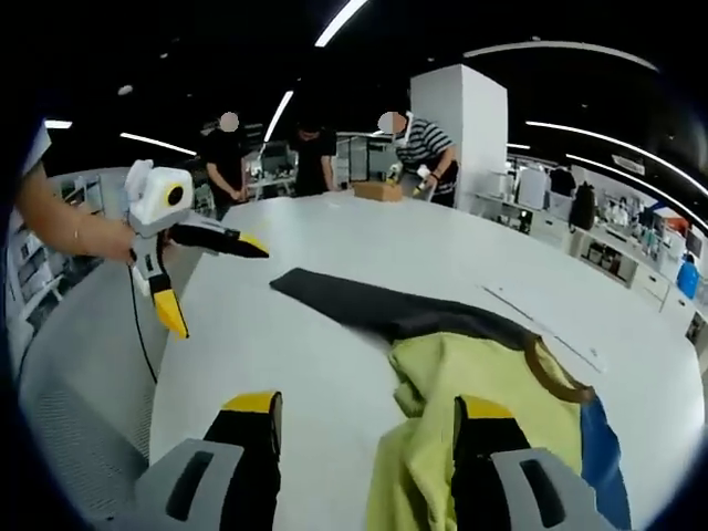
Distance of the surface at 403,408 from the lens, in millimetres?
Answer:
I'd say 205 millimetres.
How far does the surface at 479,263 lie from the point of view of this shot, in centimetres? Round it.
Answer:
About 52 centimetres.
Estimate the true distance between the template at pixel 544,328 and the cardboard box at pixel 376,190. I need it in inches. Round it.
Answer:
I'd say 46 inches.
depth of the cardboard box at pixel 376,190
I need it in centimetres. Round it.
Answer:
That's 128 centimetres.
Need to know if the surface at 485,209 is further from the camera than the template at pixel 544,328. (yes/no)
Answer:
yes
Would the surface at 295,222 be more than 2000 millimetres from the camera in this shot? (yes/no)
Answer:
no
